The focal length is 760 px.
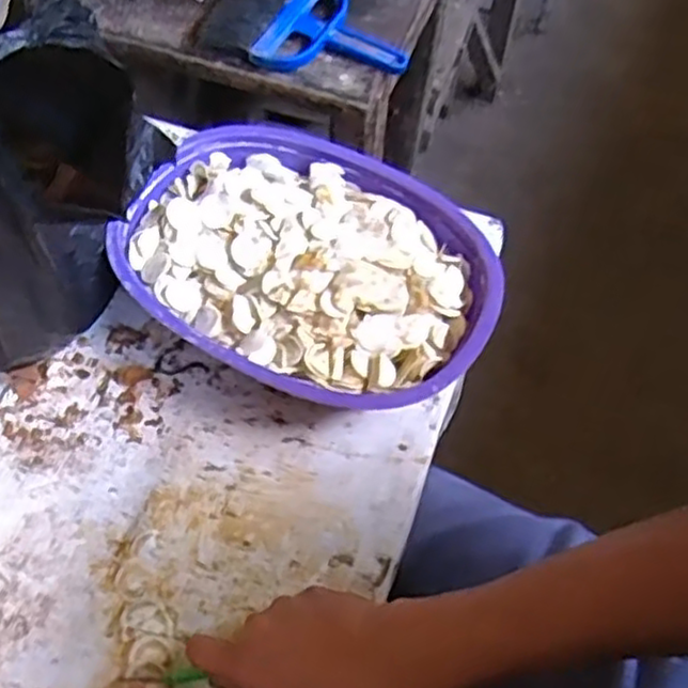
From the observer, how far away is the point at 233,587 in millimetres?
523

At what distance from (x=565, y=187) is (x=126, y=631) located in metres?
1.445

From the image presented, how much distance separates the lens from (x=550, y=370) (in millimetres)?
1311

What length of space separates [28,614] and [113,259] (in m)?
0.268

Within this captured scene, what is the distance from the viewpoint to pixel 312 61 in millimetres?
771

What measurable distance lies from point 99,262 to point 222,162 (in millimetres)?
146

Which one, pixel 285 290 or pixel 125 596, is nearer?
pixel 125 596

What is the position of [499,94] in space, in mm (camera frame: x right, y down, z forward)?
(309, -504, 1588)

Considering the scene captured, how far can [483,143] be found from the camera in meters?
1.657

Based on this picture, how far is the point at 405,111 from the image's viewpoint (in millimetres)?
1162

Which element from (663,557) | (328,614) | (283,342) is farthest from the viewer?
(283,342)

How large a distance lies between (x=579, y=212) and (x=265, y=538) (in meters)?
1.333

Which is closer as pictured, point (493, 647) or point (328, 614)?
point (493, 647)

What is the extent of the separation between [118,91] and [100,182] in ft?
0.216

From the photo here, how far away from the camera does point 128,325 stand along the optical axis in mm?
629

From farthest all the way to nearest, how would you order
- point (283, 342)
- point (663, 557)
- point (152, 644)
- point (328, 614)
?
1. point (283, 342)
2. point (152, 644)
3. point (328, 614)
4. point (663, 557)

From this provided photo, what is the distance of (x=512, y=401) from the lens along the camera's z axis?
128.2 centimetres

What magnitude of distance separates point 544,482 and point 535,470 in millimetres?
22

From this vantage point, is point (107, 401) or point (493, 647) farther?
point (107, 401)

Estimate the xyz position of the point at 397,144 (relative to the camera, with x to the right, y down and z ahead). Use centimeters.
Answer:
(8.4, -32.0, 124.4)

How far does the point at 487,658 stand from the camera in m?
0.393

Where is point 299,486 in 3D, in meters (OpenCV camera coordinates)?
(-0.034, 0.105, 0.563)

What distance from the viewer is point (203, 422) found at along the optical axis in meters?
0.585
